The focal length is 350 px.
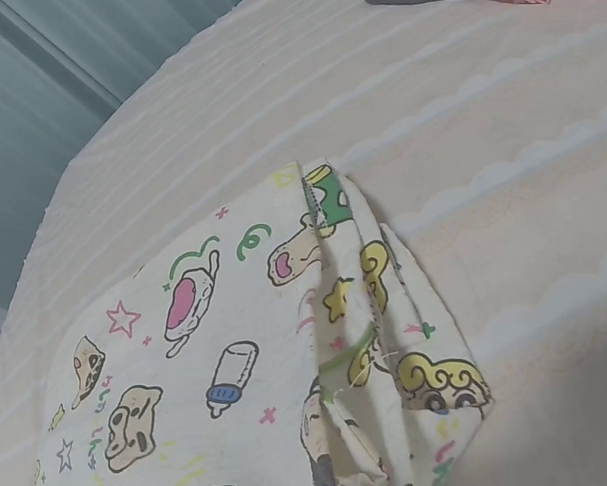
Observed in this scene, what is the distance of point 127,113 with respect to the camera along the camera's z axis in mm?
964

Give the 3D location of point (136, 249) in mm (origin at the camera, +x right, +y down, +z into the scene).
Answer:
(-183, 1, 370)

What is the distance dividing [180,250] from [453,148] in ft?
0.562

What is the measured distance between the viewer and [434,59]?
0.256 meters

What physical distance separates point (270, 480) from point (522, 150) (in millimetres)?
197

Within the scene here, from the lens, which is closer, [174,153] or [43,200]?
[174,153]

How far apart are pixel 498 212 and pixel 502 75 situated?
0.391 feet

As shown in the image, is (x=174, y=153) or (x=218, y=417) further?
(x=174, y=153)

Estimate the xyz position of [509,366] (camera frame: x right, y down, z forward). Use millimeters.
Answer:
(79, 44, 112)

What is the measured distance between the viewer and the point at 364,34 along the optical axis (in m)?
0.354

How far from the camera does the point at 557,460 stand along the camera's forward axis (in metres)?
0.083

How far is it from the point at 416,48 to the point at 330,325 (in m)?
0.264

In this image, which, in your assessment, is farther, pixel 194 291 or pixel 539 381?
pixel 194 291

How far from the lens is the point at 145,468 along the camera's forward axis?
0.433 feet

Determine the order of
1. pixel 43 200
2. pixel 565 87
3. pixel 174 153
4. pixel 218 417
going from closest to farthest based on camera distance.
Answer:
pixel 218 417
pixel 565 87
pixel 174 153
pixel 43 200

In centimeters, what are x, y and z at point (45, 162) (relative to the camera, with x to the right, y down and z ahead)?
(-118.4, -42.1, 143.8)

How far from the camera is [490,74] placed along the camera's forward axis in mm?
212

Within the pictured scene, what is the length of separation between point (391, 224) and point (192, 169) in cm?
27.5

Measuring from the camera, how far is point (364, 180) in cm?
21.7

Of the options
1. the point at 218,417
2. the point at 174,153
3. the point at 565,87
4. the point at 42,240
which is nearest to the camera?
the point at 218,417

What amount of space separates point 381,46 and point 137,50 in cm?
134.7

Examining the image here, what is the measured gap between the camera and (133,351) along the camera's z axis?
0.187 metres

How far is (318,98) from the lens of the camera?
315mm
